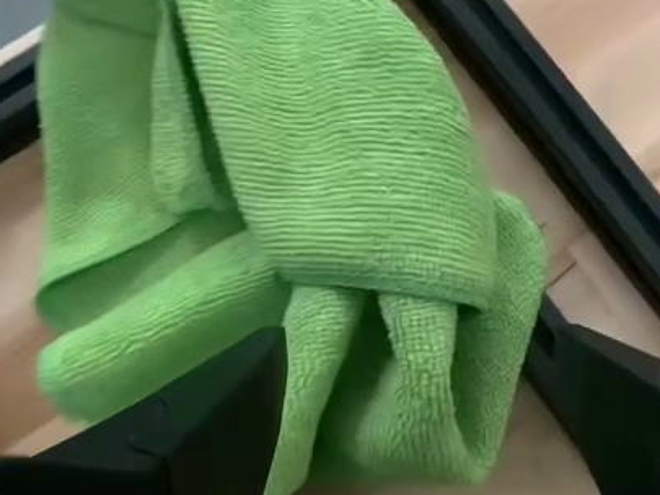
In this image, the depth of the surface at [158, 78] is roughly 0.179 m.
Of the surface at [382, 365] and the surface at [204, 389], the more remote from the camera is the surface at [382, 365].
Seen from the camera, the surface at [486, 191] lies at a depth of 0.153 m.
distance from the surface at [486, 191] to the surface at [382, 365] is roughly 0.059 m
